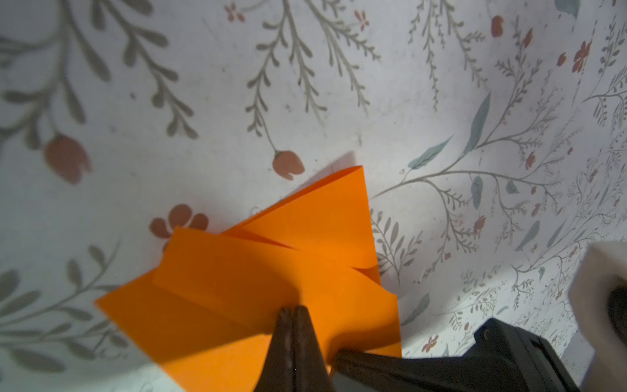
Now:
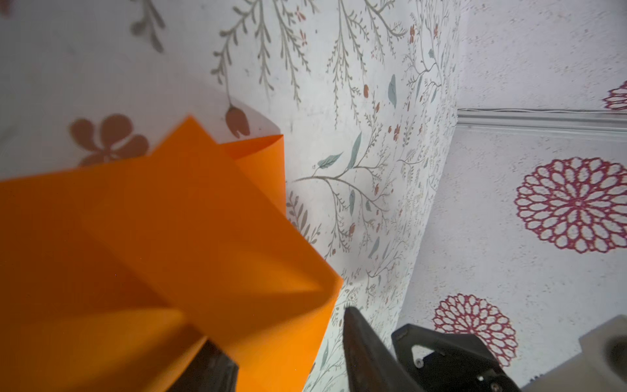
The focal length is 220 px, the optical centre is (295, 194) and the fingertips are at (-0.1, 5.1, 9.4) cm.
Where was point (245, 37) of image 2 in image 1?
[278, 70]
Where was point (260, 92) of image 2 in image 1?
[309, 121]
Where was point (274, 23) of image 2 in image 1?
[313, 29]
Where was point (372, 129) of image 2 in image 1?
[516, 77]
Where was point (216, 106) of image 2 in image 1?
[261, 160]
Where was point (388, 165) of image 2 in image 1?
[558, 116]
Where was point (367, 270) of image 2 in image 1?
[514, 265]
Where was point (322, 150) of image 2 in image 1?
[414, 147]
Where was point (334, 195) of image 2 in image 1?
[442, 193]
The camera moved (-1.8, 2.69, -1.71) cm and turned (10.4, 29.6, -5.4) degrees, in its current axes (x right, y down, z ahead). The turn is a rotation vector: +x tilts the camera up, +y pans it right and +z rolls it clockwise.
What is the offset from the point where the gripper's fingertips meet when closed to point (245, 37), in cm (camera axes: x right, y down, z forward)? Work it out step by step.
Match in image 1: (278, 70)
Lens distortion: small
Corrected for the turn = (278, 70) rotated by (-10.4, -29.6, 5.4) degrees = (167, 96)
Shift in x = 167 - 245 = -78 px
Pixels from centre = 167 - 295 = -128 px
Depth = (focal length × move right - pixels from centre × move ahead) / shift = (220 × (-1.8) - (-128) × (-1.71)) / (-78) = (-396 - 218.88) / (-78) = -614.88 / (-78) = 7.9 cm
Right of the camera ≈ -1.8 cm
Down from the camera ≈ -5.3 cm
Offset = (right, down, depth) - fingertips = (-1.8, -5.3, 7.9) - (-0.1, 5.1, 9.4) = (-1.7, -10.4, -1.5) cm
If I closed now, would that point be between the fingertips? no
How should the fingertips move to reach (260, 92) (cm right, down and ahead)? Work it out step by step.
Match in image 1: (309, 121)
Lens distortion: small
Corrected for the turn = (309, 121) rotated by (-10.4, -29.6, 5.4) degrees = (196, 155)
Shift in x = 196 - 260 = -64 px
Pixels from centre = 196 - 295 = -99 px
Depth = (focal length × move right - pixels from centre × move ahead) / shift = (220 × (-1.8) - (-99) × (-1.71)) / (-64) = (-396 - 169.29) / (-64) = -565.29 / (-64) = 8.8 cm
Right of the camera ≈ -1.4 cm
Down from the camera ≈ -3.8 cm
Offset = (right, down, depth) - fingertips = (-1.4, -3.8, 8.8) - (-0.1, 5.1, 9.4) = (-1.3, -8.9, -0.6) cm
If I closed now, would that point be between the fingertips? no
